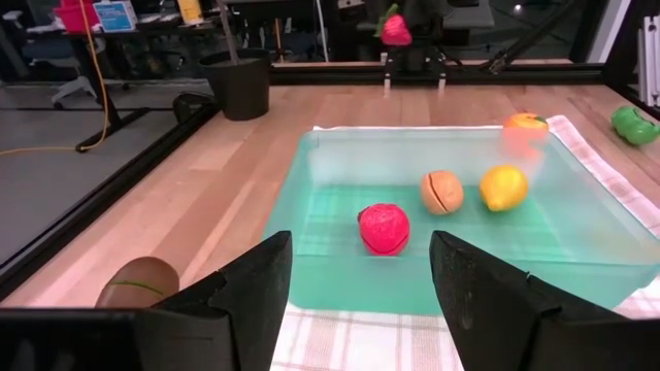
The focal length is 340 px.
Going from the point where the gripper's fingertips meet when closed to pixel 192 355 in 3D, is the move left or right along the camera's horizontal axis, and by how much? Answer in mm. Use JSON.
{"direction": "left", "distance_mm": 31}

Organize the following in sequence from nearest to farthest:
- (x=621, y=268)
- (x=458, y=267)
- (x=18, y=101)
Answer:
(x=458, y=267), (x=621, y=268), (x=18, y=101)

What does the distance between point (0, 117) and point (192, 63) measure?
1.669 meters

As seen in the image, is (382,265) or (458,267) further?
(382,265)

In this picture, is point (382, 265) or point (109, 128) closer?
point (382, 265)

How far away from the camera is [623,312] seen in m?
0.240

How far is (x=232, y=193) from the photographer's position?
0.403 meters

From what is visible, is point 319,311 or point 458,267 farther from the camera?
point 319,311

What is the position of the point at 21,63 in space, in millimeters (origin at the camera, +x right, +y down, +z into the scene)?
(-3049, -1230, 3236)

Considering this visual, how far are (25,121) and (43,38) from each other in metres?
1.258

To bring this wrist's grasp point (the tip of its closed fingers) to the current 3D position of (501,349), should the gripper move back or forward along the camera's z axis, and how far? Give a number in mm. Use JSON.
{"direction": "back", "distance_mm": 42}

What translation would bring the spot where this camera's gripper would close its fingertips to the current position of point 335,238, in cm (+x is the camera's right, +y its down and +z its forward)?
(-0.8, 2.9, 21.3)

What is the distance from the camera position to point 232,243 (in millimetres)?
330

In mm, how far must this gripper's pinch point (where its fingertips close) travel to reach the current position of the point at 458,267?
33

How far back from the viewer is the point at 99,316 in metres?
0.036

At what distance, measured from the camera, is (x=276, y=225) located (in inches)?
9.96

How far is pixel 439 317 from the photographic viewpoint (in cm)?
24.7

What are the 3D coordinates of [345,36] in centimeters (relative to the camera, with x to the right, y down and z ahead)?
(3.8, -44.8, 97.6)

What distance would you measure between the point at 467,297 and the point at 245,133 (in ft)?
1.657

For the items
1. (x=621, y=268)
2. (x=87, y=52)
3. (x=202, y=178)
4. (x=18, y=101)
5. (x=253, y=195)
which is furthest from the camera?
(x=18, y=101)

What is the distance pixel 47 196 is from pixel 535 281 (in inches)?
94.16

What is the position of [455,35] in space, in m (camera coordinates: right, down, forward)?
(0.327, -0.411, 0.887)

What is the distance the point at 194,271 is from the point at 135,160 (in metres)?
0.237

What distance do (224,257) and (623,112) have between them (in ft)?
1.811

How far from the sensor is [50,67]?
322.2cm

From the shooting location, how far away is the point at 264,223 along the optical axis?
0.353 metres

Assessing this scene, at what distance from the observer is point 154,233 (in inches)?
13.75
